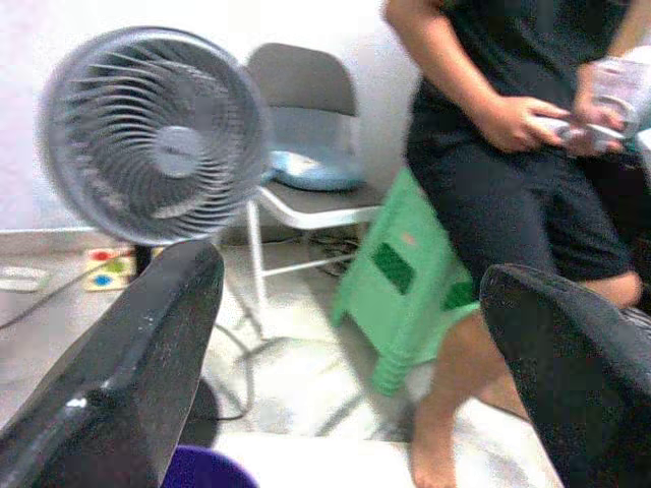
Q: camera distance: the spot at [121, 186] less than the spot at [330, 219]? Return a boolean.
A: True
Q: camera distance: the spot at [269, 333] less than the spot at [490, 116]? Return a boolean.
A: False
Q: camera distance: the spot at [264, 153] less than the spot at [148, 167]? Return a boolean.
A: False
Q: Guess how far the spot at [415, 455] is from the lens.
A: 914 millimetres
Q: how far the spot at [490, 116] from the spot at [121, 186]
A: 607 millimetres
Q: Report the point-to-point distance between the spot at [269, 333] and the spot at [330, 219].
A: 378 millimetres
